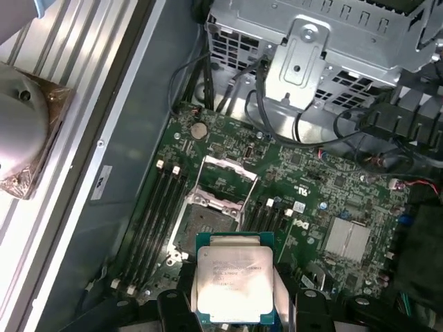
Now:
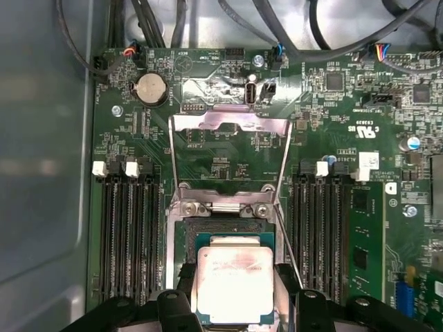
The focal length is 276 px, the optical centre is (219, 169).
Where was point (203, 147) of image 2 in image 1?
[214, 170]
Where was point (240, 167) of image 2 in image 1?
[231, 187]
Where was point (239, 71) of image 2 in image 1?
[247, 136]
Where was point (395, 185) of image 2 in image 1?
[308, 224]
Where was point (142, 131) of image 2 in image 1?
[186, 150]
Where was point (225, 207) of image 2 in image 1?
[215, 205]
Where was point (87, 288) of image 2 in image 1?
[130, 222]
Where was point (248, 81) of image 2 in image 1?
[249, 146]
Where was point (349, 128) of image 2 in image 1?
[295, 186]
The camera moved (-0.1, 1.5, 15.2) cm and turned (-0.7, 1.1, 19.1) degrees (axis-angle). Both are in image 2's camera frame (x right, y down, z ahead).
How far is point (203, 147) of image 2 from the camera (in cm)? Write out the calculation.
In image 1: (214, 170)
Lens distortion: small
With the camera's turn undone = (214, 170) rotated by (0.7, -1.1, -19.1) degrees = (209, 169)
Shift in y = 169 - 147 = 22 px
Pixels from centre = 169 - 169 = 0 px
Depth = (focal length * move down - pixels from centre * move ahead) / shift = (276 * 1.5 - 0 * 15.2) / 22 = (414 - 0) / 22 = 414 / 22 = 18.8 cm
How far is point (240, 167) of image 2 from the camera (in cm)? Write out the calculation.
In image 1: (231, 187)
Lens distortion: small
With the camera's turn undone = (231, 187) rotated by (0.7, -1.1, -19.1) degrees = (230, 180)
Shift in y = 180 - 167 = 13 px
Pixels from centre = 180 - 169 = 11 px
Depth = (focal length * move down - pixels from centre * move ahead) / shift = (276 * 1.5 - 11 * 15.2) / 13 = (414 - 167.2) / 13 = 246.8 / 13 = 19.0 cm
